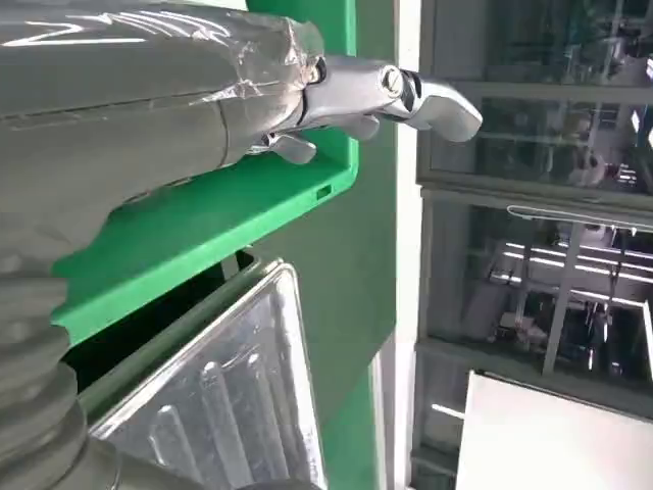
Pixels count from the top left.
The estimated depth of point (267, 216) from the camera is 0.278 m.
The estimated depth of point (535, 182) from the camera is 2.491 m.
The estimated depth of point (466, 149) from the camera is 2.655 m.
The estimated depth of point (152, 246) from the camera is 0.239 m.
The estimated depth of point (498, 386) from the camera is 2.956 m.
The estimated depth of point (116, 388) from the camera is 0.253 m.
